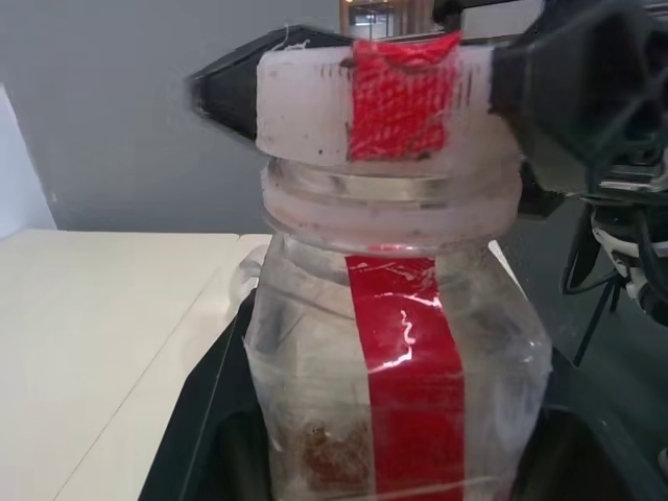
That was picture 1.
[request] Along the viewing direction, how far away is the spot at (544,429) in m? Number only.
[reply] 0.061
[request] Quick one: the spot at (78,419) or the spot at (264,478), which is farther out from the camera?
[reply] spot at (78,419)
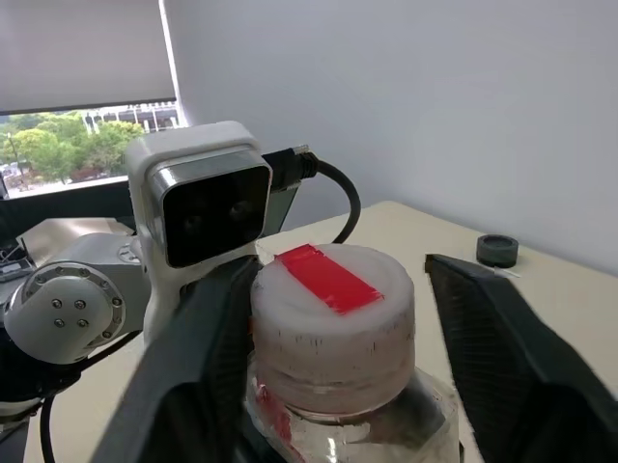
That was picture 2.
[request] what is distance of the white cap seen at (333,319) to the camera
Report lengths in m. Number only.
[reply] 0.078
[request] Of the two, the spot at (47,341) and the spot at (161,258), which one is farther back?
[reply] spot at (47,341)
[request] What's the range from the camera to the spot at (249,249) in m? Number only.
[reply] 0.153
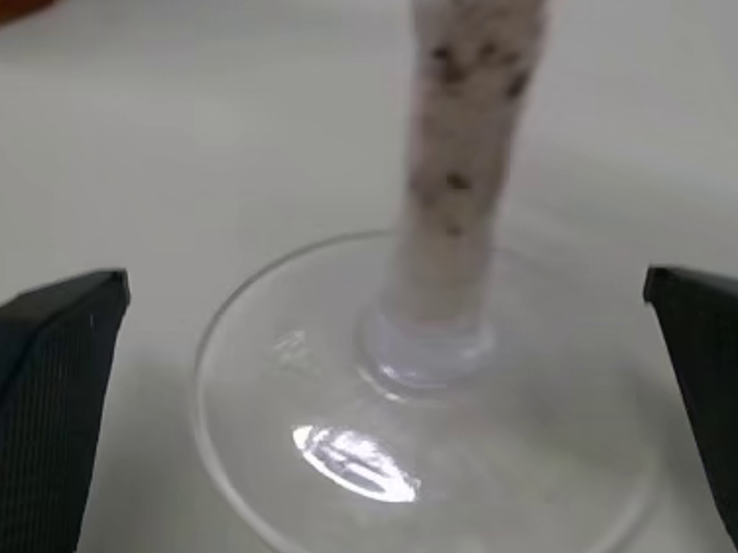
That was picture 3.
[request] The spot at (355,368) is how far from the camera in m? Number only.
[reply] 0.122
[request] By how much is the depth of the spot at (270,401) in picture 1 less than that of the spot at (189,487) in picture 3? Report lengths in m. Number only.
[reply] 0.046
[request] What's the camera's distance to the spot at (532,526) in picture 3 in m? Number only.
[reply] 0.107
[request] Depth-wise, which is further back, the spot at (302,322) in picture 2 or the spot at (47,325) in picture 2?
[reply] spot at (47,325) in picture 2
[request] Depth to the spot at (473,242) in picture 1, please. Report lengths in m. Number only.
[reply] 0.062
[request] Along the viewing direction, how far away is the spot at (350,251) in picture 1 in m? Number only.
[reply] 0.061
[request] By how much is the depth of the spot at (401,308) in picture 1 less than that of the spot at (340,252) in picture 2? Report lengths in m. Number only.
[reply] 0.044
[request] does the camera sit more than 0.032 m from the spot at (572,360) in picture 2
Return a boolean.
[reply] True
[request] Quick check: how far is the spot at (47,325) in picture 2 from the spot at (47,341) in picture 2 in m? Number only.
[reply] 0.011
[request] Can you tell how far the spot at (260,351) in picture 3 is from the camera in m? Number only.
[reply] 0.123
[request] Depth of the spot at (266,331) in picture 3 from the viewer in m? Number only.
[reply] 0.126
